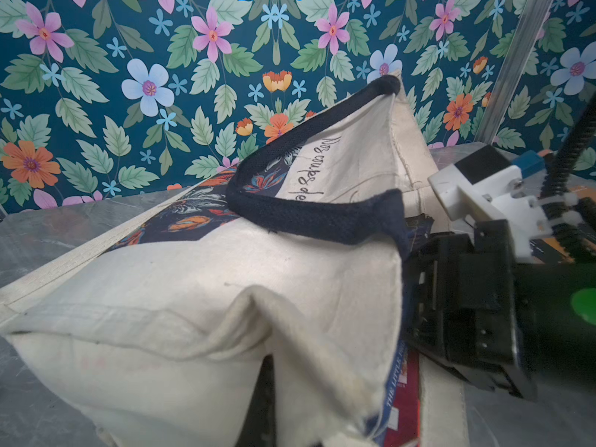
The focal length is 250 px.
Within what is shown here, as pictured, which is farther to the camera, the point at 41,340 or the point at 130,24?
the point at 130,24

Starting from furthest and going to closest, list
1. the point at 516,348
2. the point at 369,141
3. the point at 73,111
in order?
the point at 73,111
the point at 369,141
the point at 516,348

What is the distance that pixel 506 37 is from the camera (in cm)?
61.6

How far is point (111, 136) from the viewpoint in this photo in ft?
1.52

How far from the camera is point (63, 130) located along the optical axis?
43.7cm

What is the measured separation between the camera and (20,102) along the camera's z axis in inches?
15.76

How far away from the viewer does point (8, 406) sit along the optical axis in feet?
0.65

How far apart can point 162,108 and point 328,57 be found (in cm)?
34.7

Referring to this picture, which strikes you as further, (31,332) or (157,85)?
(157,85)

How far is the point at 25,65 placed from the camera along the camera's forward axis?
0.38 m

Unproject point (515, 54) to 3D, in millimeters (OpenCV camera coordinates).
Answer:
(514, -375, 627)

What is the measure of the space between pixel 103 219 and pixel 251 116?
1.111ft

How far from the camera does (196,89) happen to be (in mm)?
473

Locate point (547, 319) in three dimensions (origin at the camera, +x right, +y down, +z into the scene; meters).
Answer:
(0.106, 0.038, 0.112)

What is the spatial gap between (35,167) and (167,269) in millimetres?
556

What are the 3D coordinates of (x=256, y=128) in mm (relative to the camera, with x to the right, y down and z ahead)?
(-92, -194, 543)

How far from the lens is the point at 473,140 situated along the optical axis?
73.5 centimetres

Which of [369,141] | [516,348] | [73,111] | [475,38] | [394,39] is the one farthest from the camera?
[475,38]

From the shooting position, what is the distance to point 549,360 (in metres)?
0.11

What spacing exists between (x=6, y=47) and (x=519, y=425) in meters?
0.77

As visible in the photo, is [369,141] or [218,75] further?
[218,75]

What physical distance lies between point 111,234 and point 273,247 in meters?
0.14

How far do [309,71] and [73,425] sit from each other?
594mm
